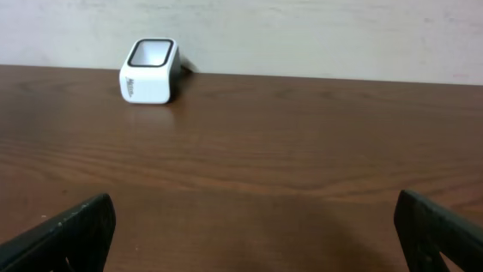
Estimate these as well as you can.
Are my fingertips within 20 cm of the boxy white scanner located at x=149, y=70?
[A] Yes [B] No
B
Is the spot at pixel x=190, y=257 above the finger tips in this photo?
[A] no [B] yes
A
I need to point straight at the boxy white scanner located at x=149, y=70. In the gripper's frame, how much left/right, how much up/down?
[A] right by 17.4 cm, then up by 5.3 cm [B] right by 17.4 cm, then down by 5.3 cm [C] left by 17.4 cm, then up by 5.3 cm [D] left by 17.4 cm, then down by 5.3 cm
D
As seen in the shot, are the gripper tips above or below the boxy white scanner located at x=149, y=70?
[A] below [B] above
A
